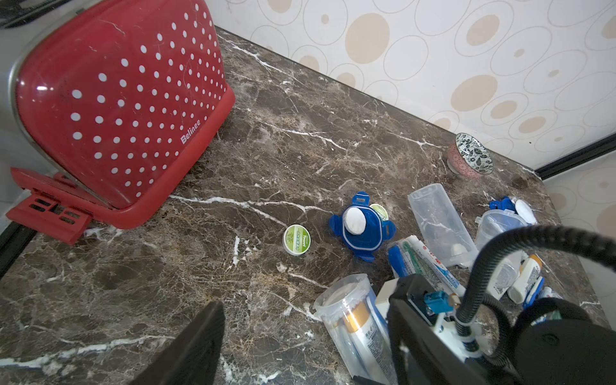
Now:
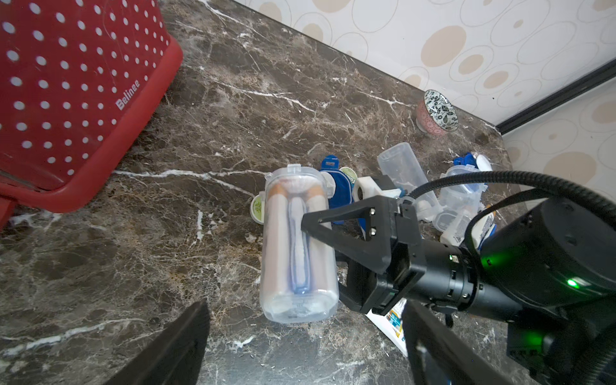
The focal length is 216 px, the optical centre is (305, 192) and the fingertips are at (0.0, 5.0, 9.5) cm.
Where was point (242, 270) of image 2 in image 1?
[271, 299]
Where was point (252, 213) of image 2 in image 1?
[284, 243]
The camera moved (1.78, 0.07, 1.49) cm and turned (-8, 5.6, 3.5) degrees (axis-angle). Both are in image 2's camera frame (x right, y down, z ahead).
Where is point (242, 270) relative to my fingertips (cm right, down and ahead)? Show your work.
Same point in image 1: (271, 299)
Lens distortion: small
Without the rotation = (271, 299) rotated by (8, -5.6, -3.5) degrees = (257, 268)
Parallax in x = 257 - 242 = 15 px
Pixels from centre = 257 - 305 = -48 px
Depth = (focal length × move right - pixels from centre × move ahead) / parallax = (216 × 1.78 - (-48) × 1.49) / 15 = (384.48 - (-71.52)) / 15 = 456 / 15 = 30.4 cm
Right of the camera ≈ -8.8 cm
Down from the camera ≈ 10.3 cm
Offset = (right, down, depth) - fingertips = (-8.8, 10.3, 30.4) - (0.0, 5.0, 9.5) = (-8.8, 5.3, 20.9) cm
Between the fingers? no
